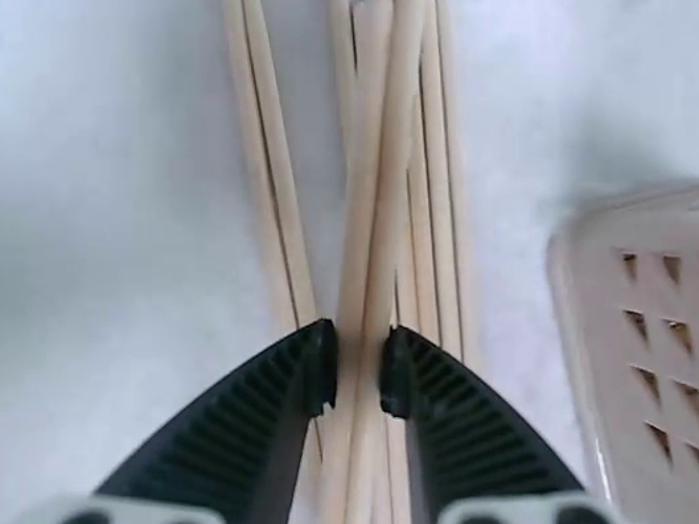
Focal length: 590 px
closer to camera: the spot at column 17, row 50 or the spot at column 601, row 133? The spot at column 17, row 50, I think.
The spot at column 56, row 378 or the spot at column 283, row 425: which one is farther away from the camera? The spot at column 56, row 378, I'd say.
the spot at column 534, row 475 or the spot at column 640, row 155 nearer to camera The spot at column 534, row 475, it seems.
